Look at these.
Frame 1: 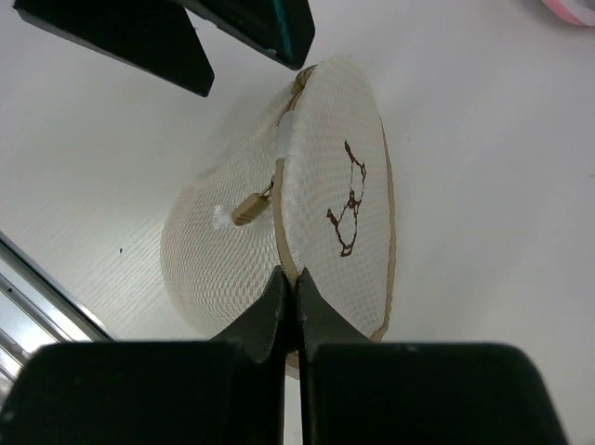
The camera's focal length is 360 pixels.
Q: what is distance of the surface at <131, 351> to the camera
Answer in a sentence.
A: It's about 0.034 m away.
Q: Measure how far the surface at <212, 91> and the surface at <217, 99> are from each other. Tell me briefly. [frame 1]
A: About 0.009 m apart.
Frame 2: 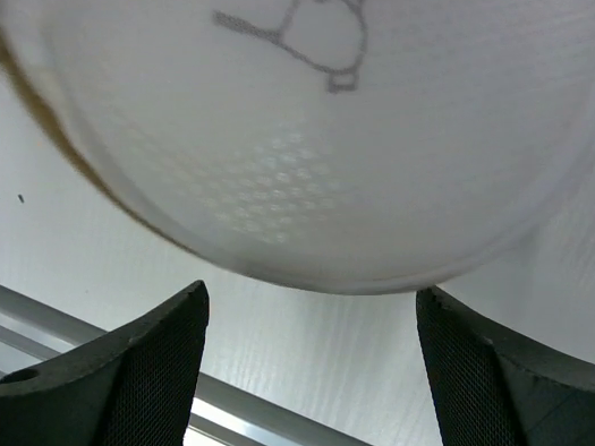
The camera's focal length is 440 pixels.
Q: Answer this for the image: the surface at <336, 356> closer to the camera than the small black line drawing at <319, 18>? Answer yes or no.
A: No
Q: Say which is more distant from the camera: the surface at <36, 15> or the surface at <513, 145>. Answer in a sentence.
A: The surface at <36, 15> sits farther back.
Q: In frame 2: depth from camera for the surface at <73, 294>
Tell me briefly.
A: Around 0.224 m.
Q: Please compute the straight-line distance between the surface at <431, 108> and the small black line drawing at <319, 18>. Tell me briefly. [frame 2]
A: ~0.050 m
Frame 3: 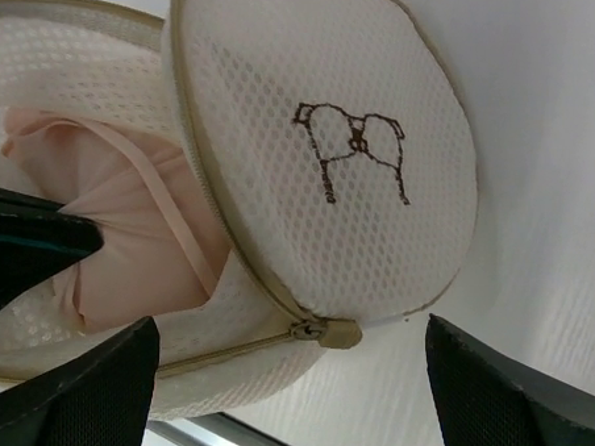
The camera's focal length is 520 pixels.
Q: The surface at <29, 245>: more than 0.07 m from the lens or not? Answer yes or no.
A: Yes
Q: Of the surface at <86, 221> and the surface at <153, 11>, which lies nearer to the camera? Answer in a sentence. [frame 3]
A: It's the surface at <86, 221>.
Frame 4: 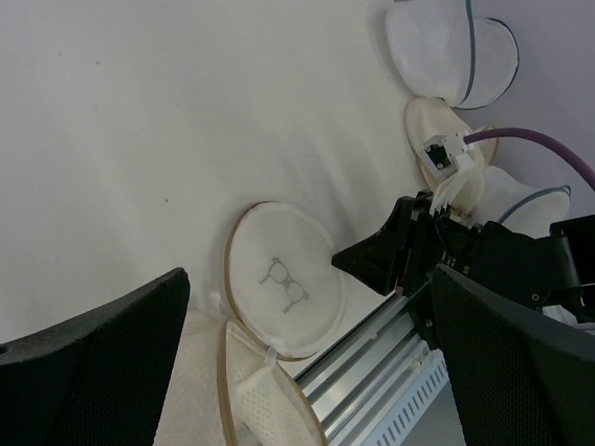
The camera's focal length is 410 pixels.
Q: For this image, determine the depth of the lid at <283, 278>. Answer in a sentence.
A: The lid at <283, 278> sits about 0.425 m away.
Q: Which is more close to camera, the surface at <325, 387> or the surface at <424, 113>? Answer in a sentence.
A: The surface at <325, 387> is in front.
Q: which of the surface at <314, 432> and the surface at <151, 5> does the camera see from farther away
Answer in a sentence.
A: The surface at <151, 5> is the more distant one.
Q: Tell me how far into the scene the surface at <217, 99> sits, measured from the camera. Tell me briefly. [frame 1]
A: Around 0.347 m.
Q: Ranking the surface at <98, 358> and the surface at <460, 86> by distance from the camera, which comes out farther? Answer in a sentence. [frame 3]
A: The surface at <460, 86> is deeper.
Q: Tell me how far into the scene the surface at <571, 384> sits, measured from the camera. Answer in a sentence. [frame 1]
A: The surface at <571, 384> sits about 0.333 m away.
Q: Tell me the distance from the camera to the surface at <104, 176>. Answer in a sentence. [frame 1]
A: The surface at <104, 176> sits about 0.322 m away.
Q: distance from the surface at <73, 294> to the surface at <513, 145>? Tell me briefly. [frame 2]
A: roughly 0.210 m
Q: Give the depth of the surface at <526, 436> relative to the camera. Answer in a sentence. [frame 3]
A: Its depth is about 0.082 m.
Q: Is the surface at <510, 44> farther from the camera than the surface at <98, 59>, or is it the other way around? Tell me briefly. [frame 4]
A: The surface at <510, 44>, I'd say.
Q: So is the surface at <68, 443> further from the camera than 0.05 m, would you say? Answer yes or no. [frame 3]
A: Yes
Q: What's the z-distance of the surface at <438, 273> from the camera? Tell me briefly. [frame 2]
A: Around 0.160 m.
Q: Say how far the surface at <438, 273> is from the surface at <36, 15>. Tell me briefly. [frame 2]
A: Around 0.189 m.
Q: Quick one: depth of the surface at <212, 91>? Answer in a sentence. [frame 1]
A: It's 0.348 m away.
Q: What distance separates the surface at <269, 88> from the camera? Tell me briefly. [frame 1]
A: Estimated at 0.355 m.
